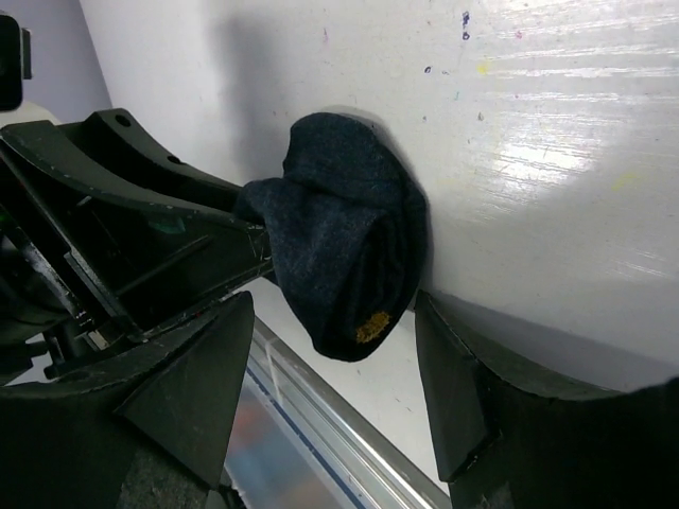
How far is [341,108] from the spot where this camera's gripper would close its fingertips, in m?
0.072

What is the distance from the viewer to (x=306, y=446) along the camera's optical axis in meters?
0.315

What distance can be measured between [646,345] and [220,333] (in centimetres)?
10.2

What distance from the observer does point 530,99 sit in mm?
94

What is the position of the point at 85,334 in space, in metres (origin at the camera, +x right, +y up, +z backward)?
(-0.112, -0.035, -0.177)

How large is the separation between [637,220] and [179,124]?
33.6 centimetres

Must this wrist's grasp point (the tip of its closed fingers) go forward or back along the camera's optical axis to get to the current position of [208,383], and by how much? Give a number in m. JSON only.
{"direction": "back", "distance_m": 0.046}

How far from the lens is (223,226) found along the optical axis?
0.171 meters

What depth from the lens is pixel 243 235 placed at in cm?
17.1

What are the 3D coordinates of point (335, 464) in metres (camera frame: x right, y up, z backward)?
(-0.008, -0.142, -0.277)

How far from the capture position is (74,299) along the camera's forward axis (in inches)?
6.98

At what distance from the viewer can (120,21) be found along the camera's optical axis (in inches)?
15.63

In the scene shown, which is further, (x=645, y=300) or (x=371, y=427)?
(x=371, y=427)

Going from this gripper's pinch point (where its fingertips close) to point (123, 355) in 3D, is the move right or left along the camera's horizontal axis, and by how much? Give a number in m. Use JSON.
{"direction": "left", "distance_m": 0.044}

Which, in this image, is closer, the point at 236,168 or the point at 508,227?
the point at 508,227

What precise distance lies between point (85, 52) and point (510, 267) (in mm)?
704

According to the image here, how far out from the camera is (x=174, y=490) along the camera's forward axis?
0.280 feet

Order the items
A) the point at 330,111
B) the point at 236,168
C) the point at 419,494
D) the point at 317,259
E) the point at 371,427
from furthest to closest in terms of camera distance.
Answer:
the point at 236,168
the point at 371,427
the point at 419,494
the point at 330,111
the point at 317,259

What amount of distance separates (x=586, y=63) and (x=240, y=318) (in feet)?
0.366

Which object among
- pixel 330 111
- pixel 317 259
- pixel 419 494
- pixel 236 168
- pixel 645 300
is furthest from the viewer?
pixel 236 168

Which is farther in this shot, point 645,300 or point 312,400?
point 312,400

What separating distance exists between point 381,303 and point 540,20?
90 millimetres

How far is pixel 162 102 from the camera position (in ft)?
1.188

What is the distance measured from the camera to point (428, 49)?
0.370 ft

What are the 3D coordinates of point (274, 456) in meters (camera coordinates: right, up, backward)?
(-0.075, -0.207, -0.420)

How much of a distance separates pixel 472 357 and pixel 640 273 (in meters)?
0.039

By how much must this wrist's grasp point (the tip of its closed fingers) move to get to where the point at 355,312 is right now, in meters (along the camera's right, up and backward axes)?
(0.008, -0.001, 0.012)
